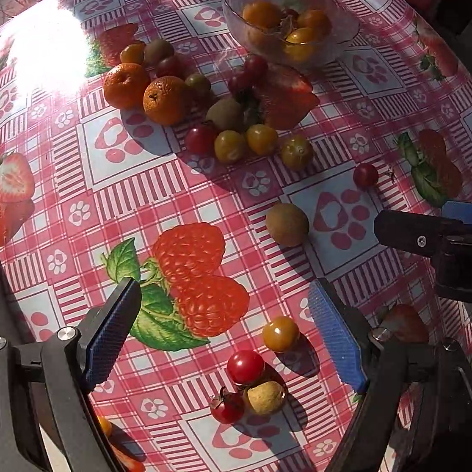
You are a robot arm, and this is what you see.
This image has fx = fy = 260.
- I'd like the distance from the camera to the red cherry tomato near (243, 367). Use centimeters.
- Close to 13.0 cm.
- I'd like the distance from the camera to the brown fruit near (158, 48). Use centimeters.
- Close to 18.4 cm.
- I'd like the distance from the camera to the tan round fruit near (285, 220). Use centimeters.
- Close to 14.9 cm.
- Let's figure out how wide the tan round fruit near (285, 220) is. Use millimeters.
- That'd be about 26 mm.
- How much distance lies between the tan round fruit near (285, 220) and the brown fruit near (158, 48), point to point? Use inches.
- Straight line: 6.7 in.
